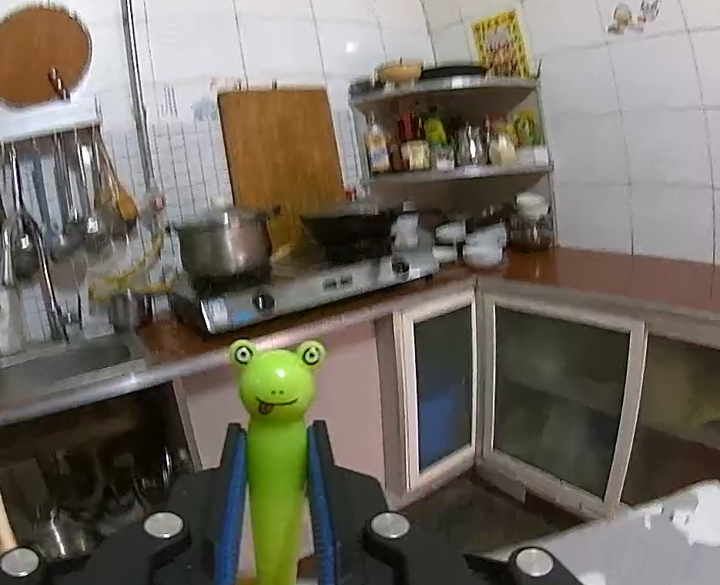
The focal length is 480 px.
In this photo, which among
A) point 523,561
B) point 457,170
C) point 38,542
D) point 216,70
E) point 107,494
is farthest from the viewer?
point 457,170

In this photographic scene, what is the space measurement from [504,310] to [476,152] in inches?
24.86

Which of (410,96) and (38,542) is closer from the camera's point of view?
(38,542)

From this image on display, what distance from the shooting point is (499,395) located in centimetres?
145.2

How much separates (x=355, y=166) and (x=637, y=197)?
1.075 metres

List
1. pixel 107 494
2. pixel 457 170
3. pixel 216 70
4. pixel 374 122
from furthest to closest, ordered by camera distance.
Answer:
pixel 374 122 → pixel 457 170 → pixel 216 70 → pixel 107 494

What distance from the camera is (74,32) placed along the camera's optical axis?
113.0cm

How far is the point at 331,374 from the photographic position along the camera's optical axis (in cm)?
121.1

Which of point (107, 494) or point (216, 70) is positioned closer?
point (107, 494)

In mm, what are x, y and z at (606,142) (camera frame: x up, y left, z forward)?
(532, -905, 1483)

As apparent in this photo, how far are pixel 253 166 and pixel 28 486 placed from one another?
1.349 metres

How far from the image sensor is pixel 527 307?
1264 millimetres

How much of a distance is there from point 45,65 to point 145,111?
370mm

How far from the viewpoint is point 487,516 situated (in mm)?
1381

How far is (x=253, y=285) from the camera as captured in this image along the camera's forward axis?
1.141m

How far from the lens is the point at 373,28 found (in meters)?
1.806

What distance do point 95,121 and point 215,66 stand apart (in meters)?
0.475

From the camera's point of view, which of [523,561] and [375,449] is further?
[375,449]

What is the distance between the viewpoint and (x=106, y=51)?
1218 mm

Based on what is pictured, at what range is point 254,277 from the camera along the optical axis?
3.964 feet

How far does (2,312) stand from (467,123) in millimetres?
1790

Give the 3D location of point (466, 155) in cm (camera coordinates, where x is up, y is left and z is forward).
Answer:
(49.7, -40.1, 166.6)

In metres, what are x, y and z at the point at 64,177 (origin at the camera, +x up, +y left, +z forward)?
(0.352, 0.851, 1.168)
